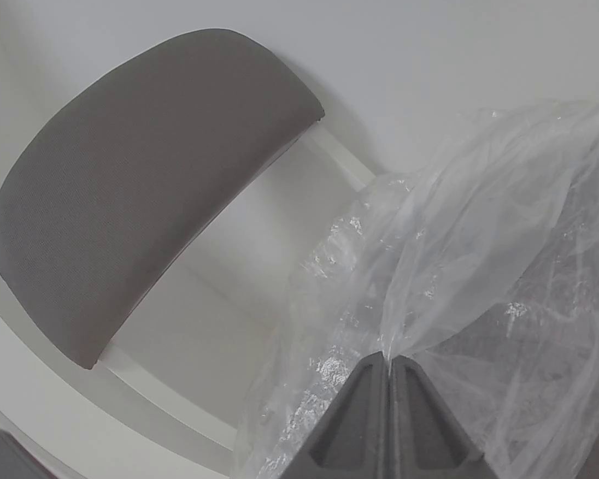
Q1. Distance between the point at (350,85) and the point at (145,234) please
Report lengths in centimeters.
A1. 30.9

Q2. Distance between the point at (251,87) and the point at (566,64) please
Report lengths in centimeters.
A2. 50.0

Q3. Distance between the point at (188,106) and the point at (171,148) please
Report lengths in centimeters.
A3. 5.0

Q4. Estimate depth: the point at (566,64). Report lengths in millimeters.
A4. 271

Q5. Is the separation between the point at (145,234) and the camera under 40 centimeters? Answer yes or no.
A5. Yes.

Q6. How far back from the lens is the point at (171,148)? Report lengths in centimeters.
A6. 26.8

